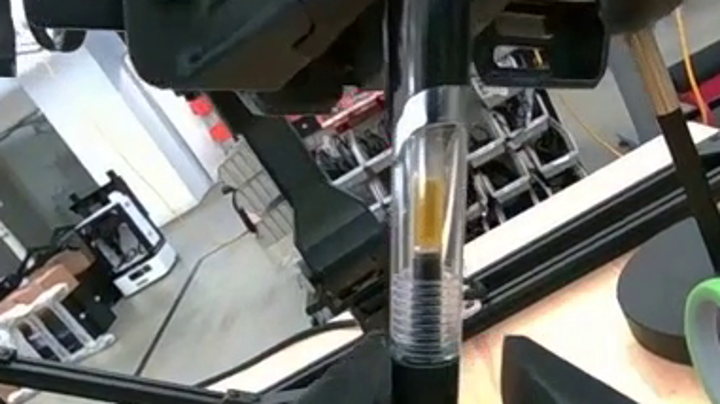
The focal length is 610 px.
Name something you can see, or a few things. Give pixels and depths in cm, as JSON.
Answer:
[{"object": "pen", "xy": [422, 289], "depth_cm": 9.4}]

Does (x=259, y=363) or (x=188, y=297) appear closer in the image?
(x=259, y=363)

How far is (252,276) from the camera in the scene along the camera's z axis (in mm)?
4104

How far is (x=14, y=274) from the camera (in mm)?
4929

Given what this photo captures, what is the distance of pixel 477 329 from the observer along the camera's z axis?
0.542 meters

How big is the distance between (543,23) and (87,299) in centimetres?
511.3

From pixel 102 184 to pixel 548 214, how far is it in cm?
517.5

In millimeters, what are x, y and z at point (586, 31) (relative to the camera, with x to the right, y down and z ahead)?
(65, -49, 178)

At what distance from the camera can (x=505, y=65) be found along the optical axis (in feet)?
0.595

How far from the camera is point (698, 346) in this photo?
210 mm

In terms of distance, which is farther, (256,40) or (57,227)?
(57,227)

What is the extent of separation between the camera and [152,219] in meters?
5.406

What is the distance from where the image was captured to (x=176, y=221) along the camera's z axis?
547.4cm

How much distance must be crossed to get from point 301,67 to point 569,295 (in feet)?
1.500

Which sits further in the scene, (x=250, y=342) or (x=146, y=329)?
(x=146, y=329)

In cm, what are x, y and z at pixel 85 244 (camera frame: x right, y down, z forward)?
(-228.3, 36.4, 518.6)

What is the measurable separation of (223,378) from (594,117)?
2.693m

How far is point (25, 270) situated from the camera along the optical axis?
16.271 feet
